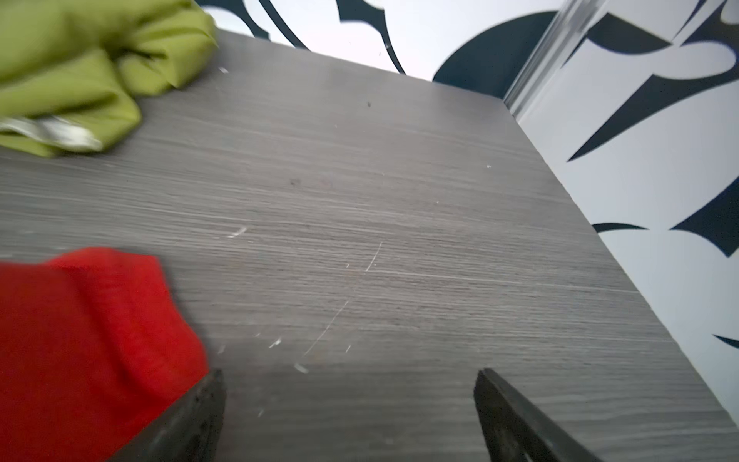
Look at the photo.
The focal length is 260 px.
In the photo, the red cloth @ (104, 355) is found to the left of the gripper.
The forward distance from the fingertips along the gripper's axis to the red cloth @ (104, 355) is 0.7 inches.
